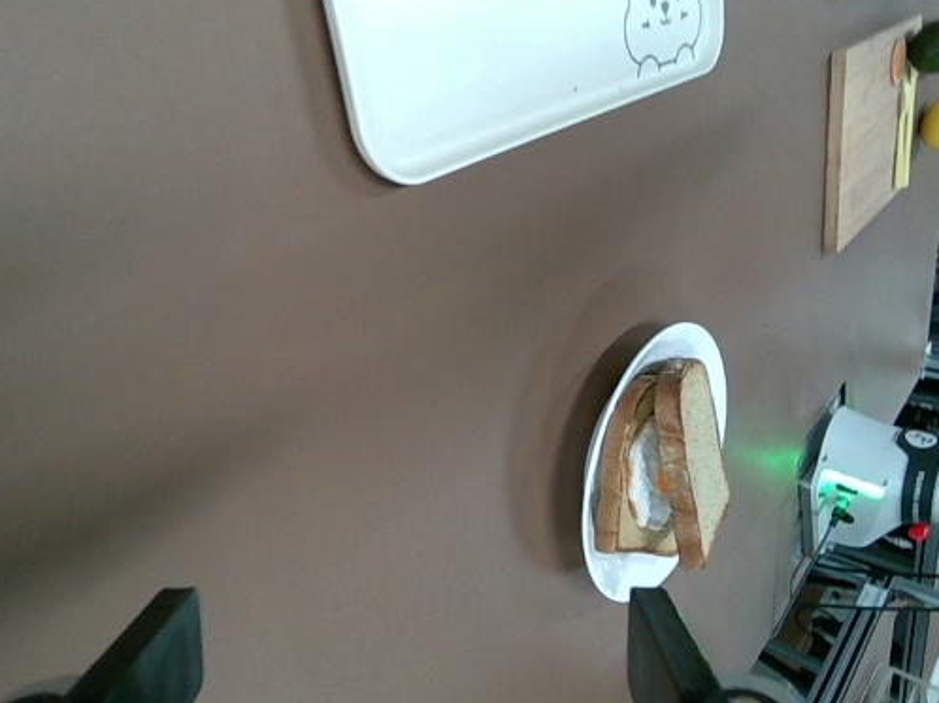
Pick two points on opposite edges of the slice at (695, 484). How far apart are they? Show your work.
Real size ≈ 14.7 cm
Edges: (675, 361), (708, 556)
Size in the image = √((708 - 675)² + (556 - 361)²) = 198 px
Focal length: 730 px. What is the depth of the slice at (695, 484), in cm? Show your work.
Depth = focal length × real size / size in the image = 730 × 14.7 / 198 = 54.2 cm
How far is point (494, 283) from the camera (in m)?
0.434
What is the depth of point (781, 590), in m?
1.020
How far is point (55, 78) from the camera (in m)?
0.244
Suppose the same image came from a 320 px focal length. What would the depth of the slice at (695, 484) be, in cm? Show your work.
Depth = focal length × real size / size in the image = 320 × 14.7 / 198 = 23.8 cm
